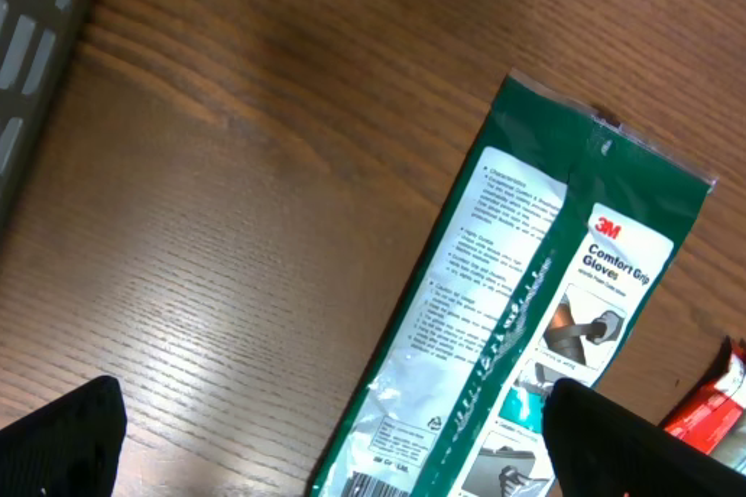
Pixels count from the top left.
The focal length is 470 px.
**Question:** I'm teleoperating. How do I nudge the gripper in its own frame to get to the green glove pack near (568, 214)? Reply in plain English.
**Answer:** In the end effector's own frame, reaching the green glove pack near (568, 214) takes a move of 129 millimetres to the right, 27 millimetres down and 162 millimetres forward.

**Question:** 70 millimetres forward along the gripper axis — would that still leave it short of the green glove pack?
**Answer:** Yep

